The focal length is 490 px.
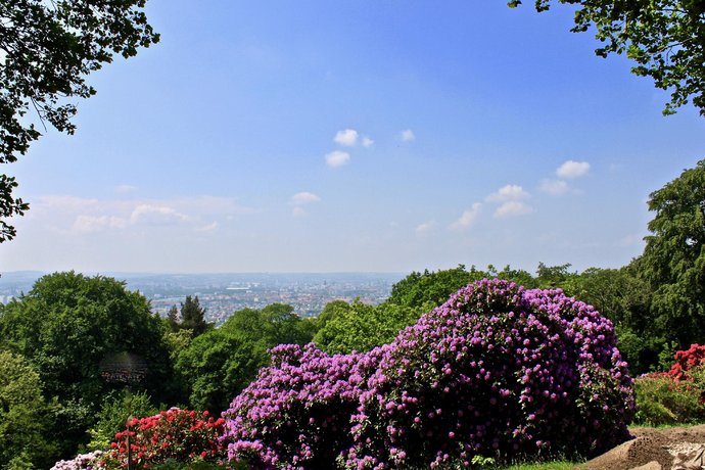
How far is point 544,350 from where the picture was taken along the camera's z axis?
22.8ft

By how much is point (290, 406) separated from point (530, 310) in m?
4.04

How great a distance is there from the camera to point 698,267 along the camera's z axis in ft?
72.6

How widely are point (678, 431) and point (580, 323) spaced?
1.89 meters

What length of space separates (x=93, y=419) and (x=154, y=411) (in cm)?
682

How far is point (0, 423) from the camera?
19672mm

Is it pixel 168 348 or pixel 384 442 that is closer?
pixel 384 442

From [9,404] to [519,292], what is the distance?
73.5 ft

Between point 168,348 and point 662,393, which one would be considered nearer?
point 662,393

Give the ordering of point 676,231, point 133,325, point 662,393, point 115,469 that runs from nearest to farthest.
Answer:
point 115,469, point 662,393, point 676,231, point 133,325

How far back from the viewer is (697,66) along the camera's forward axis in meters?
8.80

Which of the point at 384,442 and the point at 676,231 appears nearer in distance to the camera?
the point at 384,442

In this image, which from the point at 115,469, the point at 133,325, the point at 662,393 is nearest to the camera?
the point at 115,469

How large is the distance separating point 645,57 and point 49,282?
3155 centimetres

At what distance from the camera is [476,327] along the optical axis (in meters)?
7.26

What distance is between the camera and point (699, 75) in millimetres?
8922

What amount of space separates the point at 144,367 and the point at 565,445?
96.0ft

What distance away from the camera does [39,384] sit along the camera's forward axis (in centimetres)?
2450

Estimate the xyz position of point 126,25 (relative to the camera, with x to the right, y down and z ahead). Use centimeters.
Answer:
(-343, -318, 736)

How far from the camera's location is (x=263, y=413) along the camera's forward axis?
7516mm

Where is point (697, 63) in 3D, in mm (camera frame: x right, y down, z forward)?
(6215, -3085, 8750)

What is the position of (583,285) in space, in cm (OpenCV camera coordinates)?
(1299, 284, 2725)

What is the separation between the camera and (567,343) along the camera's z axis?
289 inches
